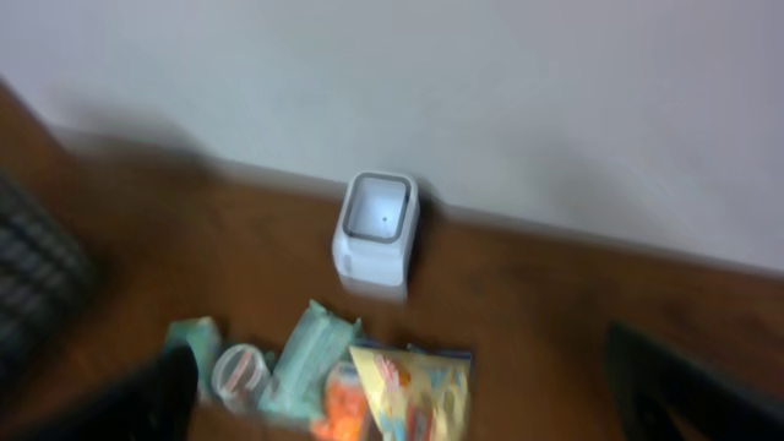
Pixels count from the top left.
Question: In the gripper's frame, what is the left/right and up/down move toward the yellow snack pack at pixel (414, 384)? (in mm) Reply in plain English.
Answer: The in-plane displacement from the gripper axis to the yellow snack pack at pixel (414, 384) amounts to 22 millimetres to the right and 202 millimetres down.

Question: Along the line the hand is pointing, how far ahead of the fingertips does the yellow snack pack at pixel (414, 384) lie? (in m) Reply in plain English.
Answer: In the pointing direction, the distance still to close between the jaws and the yellow snack pack at pixel (414, 384) is 0.182 metres.

